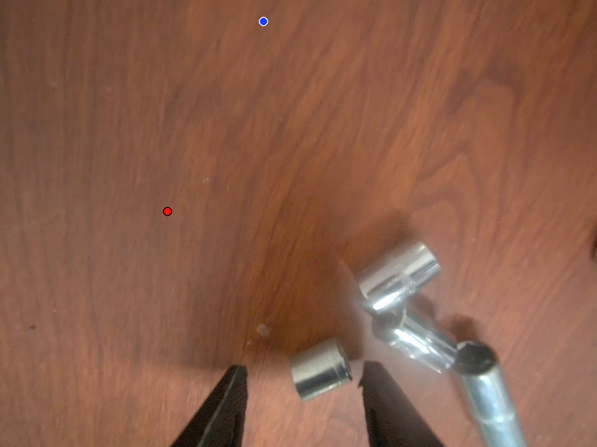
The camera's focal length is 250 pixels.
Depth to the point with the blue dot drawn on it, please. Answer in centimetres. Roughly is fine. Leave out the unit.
8
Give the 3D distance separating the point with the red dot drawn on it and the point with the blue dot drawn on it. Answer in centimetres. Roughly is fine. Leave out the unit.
6
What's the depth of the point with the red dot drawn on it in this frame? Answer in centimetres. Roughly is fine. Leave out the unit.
9
